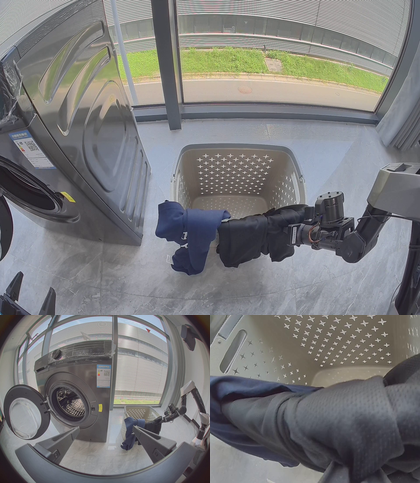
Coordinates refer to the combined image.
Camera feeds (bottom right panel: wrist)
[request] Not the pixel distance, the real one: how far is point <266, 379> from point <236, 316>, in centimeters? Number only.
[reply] 17.3
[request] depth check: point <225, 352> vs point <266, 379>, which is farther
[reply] point <266, 379>
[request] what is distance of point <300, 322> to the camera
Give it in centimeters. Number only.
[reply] 32.0
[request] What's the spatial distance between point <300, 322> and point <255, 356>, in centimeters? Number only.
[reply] 14.2
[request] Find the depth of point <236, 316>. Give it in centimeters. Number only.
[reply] 28.5
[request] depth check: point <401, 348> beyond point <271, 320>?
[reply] Nope.
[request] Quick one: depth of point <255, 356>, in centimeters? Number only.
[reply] 34.5
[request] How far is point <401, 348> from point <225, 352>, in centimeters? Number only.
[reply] 39.6
